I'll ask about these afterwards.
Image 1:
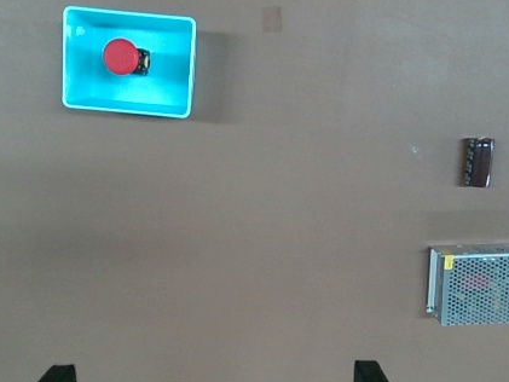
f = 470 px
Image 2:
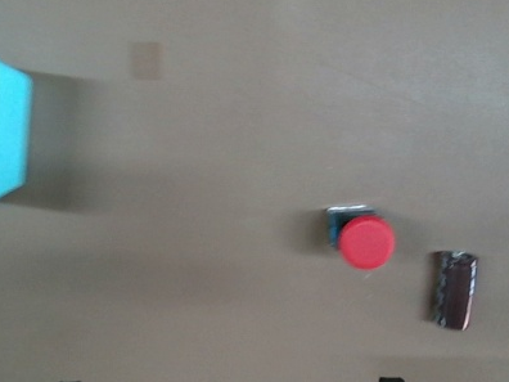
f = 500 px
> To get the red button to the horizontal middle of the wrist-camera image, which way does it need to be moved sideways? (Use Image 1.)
right
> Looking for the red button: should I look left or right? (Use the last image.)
right
